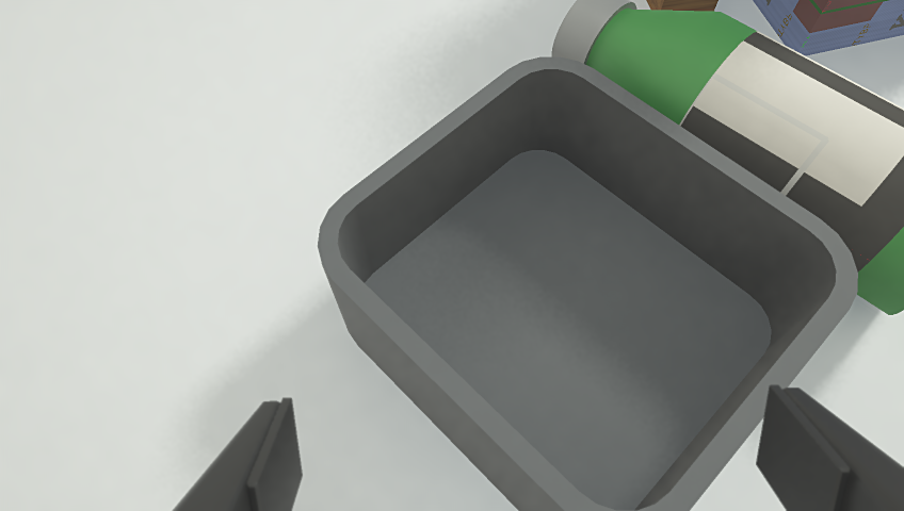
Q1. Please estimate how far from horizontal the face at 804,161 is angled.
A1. 45°

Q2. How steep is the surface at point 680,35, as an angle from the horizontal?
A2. 28°

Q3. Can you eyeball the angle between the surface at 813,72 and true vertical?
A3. 77°

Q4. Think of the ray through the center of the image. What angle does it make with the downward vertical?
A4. 29°

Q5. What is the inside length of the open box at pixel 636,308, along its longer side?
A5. 10.0 centimeters

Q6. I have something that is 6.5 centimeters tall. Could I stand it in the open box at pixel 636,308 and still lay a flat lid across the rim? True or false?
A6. false

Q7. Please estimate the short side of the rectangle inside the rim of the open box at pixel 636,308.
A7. 9.0 centimeters

